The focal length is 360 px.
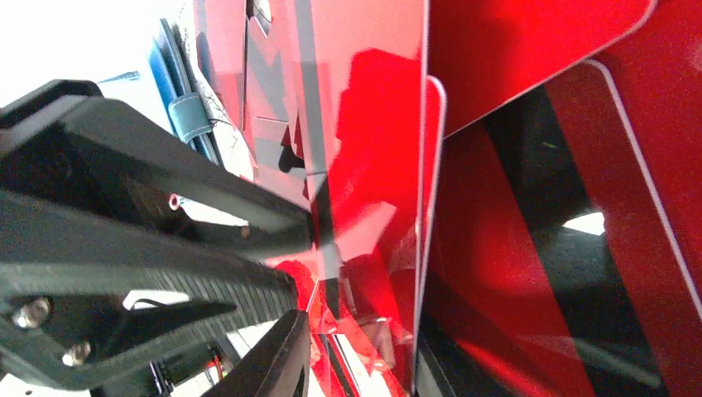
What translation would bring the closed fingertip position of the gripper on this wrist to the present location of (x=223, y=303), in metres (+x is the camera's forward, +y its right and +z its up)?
(0.001, -0.037, 0.006)

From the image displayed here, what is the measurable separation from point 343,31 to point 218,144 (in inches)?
5.64

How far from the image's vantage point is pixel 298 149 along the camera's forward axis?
11.6 cm

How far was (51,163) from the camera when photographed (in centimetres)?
9.9

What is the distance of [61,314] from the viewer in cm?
9.3

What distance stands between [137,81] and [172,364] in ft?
1.106

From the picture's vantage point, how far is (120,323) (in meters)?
0.110

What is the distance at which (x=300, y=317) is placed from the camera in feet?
0.294

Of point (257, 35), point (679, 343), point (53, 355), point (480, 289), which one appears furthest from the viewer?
point (257, 35)

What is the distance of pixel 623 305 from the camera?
0.053 meters

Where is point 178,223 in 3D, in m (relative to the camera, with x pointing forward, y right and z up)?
(0.135, -0.066, -0.008)

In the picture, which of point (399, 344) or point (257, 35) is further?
point (257, 35)

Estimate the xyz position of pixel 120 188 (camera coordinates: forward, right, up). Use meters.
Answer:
(0.111, -0.073, 0.004)

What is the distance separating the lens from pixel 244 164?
6.76 inches

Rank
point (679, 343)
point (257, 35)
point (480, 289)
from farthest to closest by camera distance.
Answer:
1. point (257, 35)
2. point (480, 289)
3. point (679, 343)

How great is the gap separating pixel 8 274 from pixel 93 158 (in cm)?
4.3

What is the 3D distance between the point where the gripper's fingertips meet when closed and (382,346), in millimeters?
8

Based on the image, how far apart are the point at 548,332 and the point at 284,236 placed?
0.078m

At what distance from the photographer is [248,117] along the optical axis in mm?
145

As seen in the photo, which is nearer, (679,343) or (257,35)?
(679,343)

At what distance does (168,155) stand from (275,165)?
41 mm

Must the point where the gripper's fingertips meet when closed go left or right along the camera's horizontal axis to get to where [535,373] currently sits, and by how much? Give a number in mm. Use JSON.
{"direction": "right", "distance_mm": 34}

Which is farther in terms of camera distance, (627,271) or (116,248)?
(116,248)

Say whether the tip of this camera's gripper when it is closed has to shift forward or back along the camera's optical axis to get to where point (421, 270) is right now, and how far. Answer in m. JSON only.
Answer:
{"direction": "back", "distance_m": 0.018}

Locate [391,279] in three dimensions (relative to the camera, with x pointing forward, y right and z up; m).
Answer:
(0.085, 0.009, -0.019)

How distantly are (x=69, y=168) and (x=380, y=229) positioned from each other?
0.094m

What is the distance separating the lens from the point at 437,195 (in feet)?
0.241
